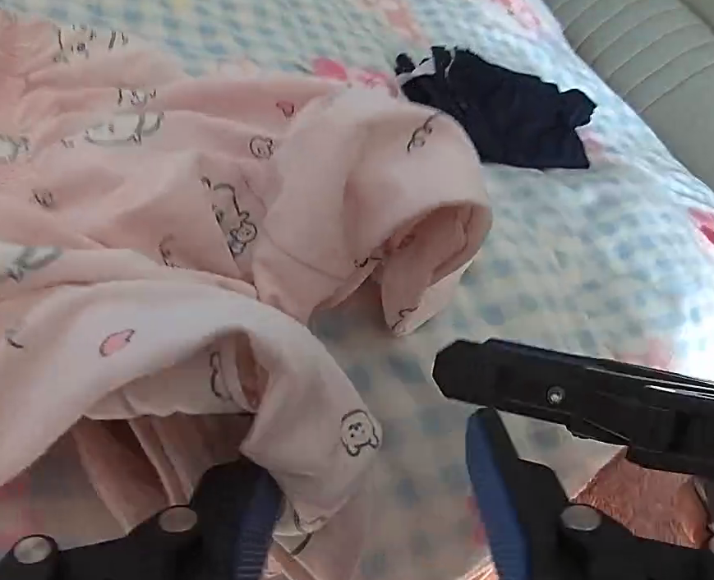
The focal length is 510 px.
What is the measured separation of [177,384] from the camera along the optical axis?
11.0cm

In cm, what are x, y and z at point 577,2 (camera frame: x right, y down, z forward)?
(46.3, -61.3, 88.0)

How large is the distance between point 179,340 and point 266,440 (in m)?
0.027

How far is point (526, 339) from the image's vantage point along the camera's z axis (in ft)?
0.987

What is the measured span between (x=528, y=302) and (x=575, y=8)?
898 mm

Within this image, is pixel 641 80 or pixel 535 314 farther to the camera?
pixel 641 80

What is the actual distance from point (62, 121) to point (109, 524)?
16.0cm

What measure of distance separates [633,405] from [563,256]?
0.325 m

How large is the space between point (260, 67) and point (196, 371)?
0.290m

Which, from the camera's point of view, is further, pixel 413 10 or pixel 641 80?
pixel 641 80

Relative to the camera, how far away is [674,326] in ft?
1.288

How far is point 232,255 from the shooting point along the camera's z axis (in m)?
0.167

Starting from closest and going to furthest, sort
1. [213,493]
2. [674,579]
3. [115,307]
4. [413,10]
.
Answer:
[674,579], [213,493], [115,307], [413,10]

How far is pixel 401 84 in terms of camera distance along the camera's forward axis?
1.534 feet

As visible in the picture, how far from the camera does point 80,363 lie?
3.88 inches

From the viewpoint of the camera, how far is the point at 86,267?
0.397ft

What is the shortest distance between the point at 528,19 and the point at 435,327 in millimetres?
743

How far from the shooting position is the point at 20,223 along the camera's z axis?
0.443ft

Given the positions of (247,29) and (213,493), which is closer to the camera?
(213,493)

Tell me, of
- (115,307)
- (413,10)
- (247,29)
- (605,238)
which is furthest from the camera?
(413,10)

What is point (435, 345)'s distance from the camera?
10.30 inches

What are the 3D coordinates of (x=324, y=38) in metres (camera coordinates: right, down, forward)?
(-0.032, -0.238, 0.439)

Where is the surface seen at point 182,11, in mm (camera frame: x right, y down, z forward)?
(-136, -214, 332)
